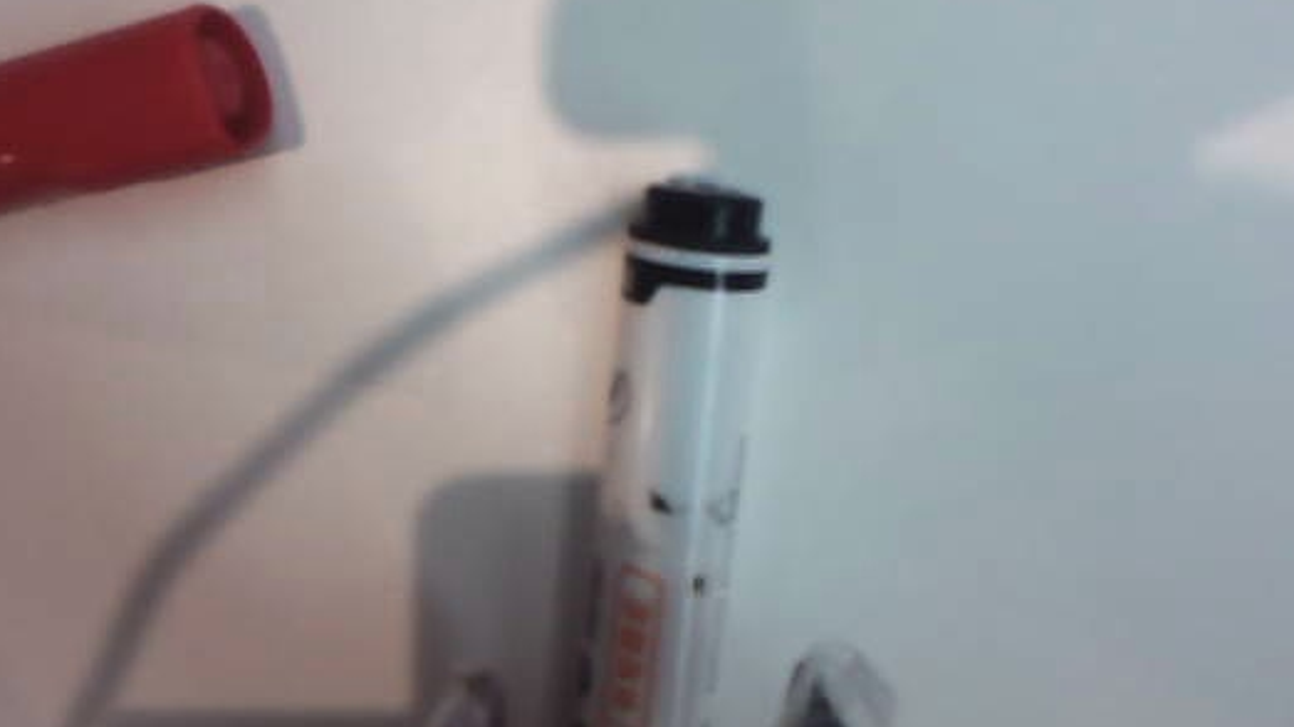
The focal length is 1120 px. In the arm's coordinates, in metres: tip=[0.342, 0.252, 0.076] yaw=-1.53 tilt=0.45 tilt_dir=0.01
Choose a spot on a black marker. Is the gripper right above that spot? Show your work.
Black marker: pixel (671, 515)
Spot straight below the gripper: (666, 580)
Error right in the image ≈ 0.000 m
Error up in the image ≈ 0.007 m
Image right, in the arm's axes = (cos(yaw), sin(yaw)) = (cos(-1.53), sin(-1.53)) = (0.041, -0.999)
Image up, in the arm's axes = (-sin(yaw), cos(yaw)) = (0.999, 0.041)
Move = error right × image right + error up × image up = 0.000 × (0.041, -0.999) + 0.007 × (0.999, 0.041) = (0.007, 0.000) m
Goal = tip + move = (0.342, 0.252) + (0.007, 0.000) = (0.349, 0.252) m
Length of the move = √(0.007² + 0.000²) = 0.007 m
Lined up (within 0.02 m)? 0.007 < 0.02, so yes
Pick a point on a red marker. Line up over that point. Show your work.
Red marker: pixel (105, 110)
Spot straight below the gripper: (666, 580)
Error right in the image ≈ -0.056 m
Error up in the image ≈ 0.046 m
Image right, in the arm's axes = (cos(yaw), sin(yaw)) = (cos(-1.53), sin(-1.53)) = (0.041, -0.999)
Image up, in the arm's axes = (-sin(yaw), cos(yaw)) = (0.999, 0.041)
Move = error right × image right + error up × image up = -0.056 × (0.041, -0.999) + 0.046 × (0.999, 0.041) = (0.044, 0.058) m
Goal = tip + move = (0.342, 0.252) + (0.044, 0.058) = (0.386, 0.310) m
Length of the move = √(0.044² + 0.058²) = 0.073 m
Lined up before the move (within 0.02 m)? 0.073 ≥ 0.02, so no
